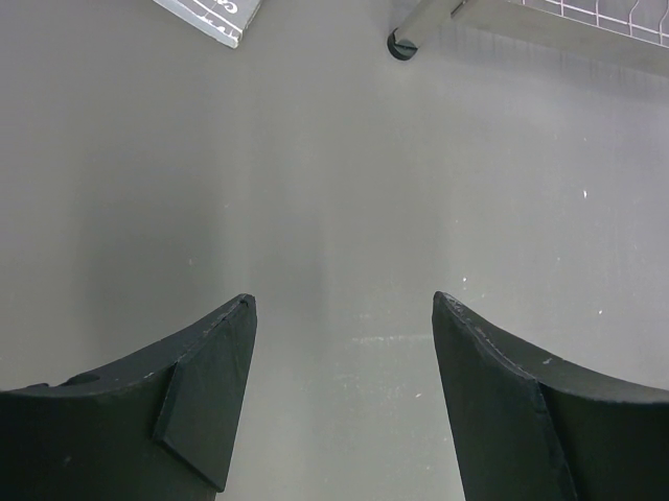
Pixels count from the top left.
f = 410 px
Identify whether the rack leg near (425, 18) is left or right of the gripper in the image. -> right
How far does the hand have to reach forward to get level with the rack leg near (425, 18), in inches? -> 8.5 inches
